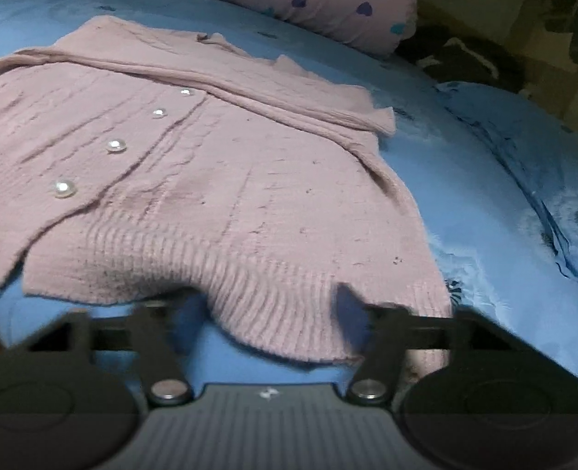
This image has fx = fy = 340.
**Depth to point (x=118, y=91), please. (Unit: mm) Tell me briefly.**
The camera is 263 millimetres from point (x=118, y=91).

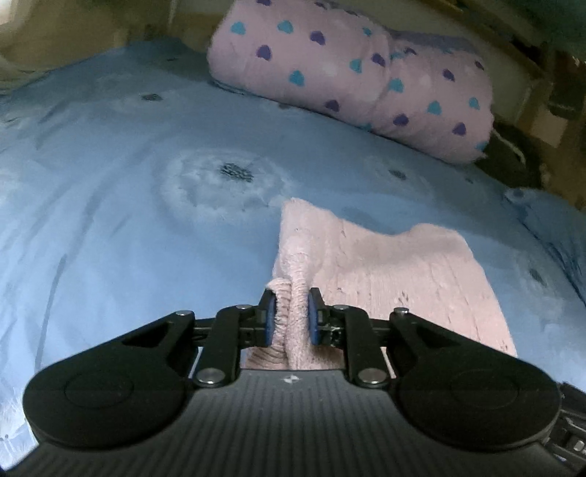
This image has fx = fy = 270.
**Depth to point (x=323, y=202), please. (Unit: mm) Tell me briefly.**
The camera is 357 millimetres from point (x=323, y=202).

